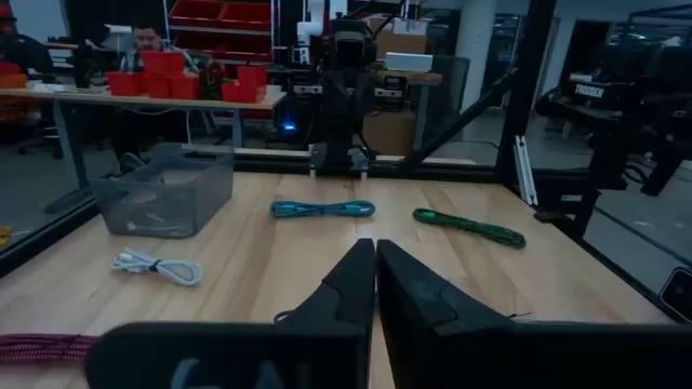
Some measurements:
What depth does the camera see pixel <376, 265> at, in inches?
Approximately 3.6 in.
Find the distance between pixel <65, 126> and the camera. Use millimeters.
Looks like 2515 mm.
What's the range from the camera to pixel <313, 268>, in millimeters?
Looks like 428 mm.
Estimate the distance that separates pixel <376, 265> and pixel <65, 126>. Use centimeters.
They're about 322.8 cm apart.
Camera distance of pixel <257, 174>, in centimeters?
That's 72.8 cm.
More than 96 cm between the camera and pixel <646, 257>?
Yes
